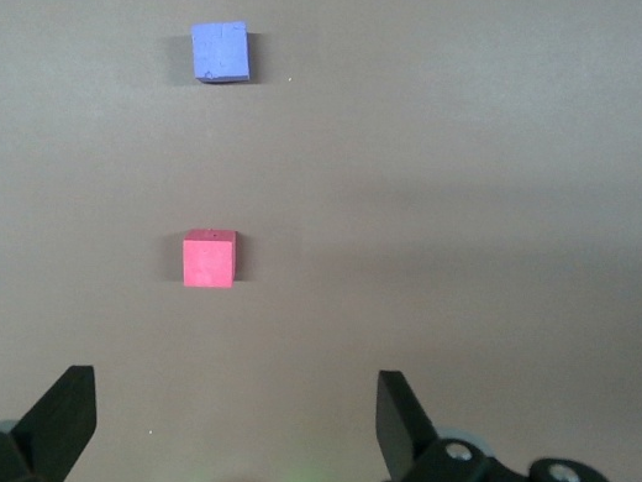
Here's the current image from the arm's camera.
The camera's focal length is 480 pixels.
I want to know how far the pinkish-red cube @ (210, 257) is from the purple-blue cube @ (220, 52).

The distance is about 0.240 m.

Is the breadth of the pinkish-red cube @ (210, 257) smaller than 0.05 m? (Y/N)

N.

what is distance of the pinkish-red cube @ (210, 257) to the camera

Estimated at 0.583 m.

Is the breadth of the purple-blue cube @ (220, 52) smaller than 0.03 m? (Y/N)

N.

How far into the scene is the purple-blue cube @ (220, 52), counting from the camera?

I'd say 0.539 m.

